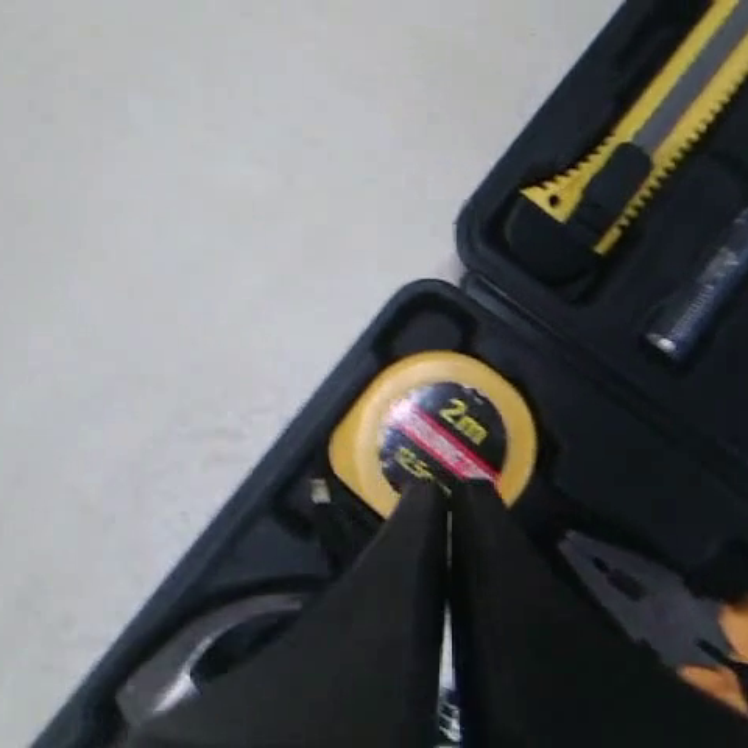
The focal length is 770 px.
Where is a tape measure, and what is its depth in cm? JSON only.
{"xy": [438, 419], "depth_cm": 23.6}
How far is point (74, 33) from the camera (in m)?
0.293
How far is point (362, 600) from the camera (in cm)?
8.0
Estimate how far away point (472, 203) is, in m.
0.258
